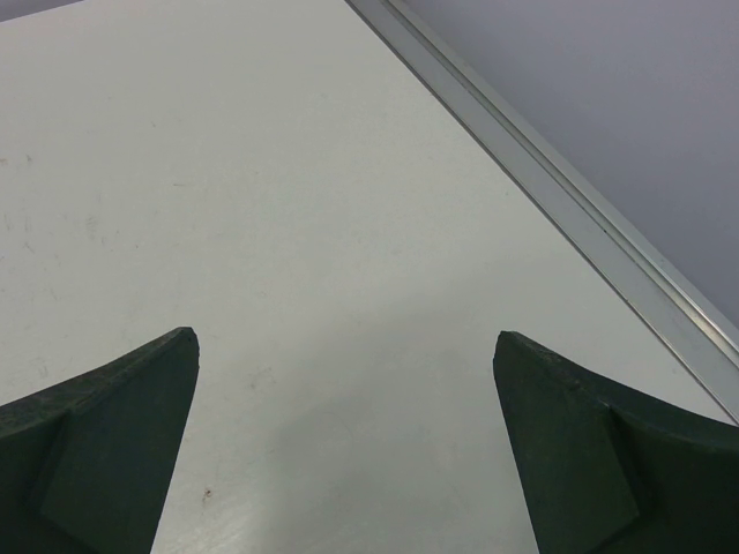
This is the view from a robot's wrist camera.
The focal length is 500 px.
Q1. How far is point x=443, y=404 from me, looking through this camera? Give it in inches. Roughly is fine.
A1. 9 inches

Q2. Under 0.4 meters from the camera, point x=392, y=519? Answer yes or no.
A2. Yes

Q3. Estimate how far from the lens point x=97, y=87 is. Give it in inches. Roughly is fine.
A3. 14 inches

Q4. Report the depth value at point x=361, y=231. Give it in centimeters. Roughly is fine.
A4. 29 centimeters

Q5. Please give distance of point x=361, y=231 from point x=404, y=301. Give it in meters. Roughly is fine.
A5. 0.05 meters

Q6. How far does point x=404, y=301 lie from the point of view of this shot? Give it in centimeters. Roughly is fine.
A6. 26 centimeters

